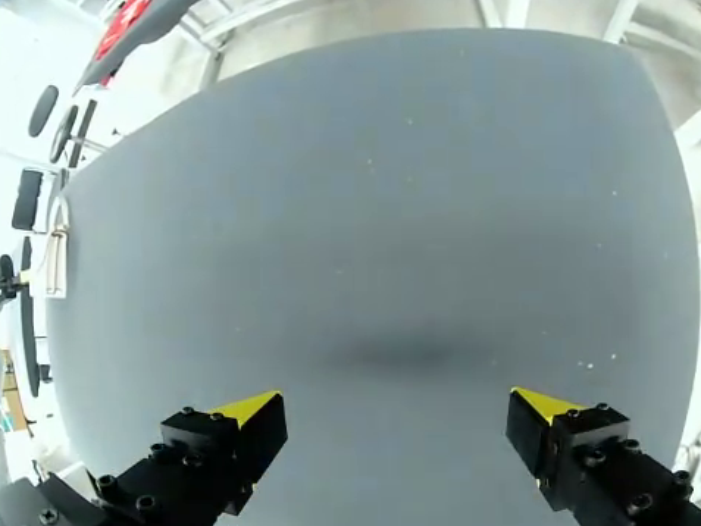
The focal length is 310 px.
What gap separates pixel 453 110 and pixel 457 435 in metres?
0.249

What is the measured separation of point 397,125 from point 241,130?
0.162m

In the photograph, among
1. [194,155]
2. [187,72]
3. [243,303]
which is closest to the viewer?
[243,303]

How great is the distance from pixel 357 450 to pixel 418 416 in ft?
0.192

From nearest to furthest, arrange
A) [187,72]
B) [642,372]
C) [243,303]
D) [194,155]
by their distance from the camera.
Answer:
[642,372] → [243,303] → [194,155] → [187,72]

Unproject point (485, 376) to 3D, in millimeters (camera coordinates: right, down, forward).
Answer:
(91, 78, 189)

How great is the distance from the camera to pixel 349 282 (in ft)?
0.752

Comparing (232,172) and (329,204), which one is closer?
(329,204)

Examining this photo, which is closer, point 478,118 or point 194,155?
point 478,118

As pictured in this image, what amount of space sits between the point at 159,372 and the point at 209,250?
16.3 cm

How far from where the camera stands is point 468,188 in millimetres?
207

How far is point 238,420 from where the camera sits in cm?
8.7

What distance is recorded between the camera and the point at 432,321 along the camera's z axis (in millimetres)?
206

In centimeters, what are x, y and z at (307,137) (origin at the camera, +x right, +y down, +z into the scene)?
(-4.0, -11.0, 25.7)

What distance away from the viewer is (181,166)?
315 millimetres

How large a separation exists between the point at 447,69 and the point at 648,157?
191 mm

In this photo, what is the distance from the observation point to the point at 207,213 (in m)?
0.288

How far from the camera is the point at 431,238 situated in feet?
0.697

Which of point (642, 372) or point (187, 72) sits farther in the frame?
point (187, 72)

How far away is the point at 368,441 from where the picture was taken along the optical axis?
21.1 centimetres

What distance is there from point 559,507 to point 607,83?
0.314 m

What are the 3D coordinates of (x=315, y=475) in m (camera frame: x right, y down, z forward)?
(-0.037, 0.182, 0.223)

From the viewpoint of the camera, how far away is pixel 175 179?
1.038ft
